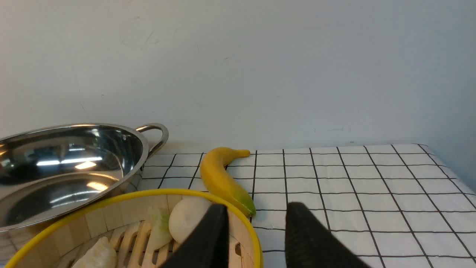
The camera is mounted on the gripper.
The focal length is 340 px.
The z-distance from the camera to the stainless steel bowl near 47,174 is five hundred forty-six millimetres.
